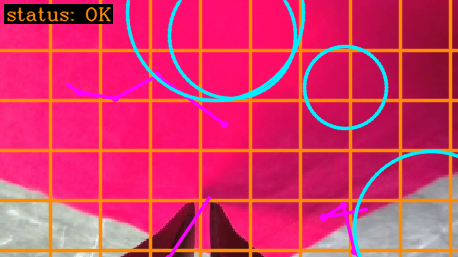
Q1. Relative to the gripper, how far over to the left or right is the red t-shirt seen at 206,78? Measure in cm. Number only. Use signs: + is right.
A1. 0.3

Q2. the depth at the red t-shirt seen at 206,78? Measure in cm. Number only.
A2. 11.3

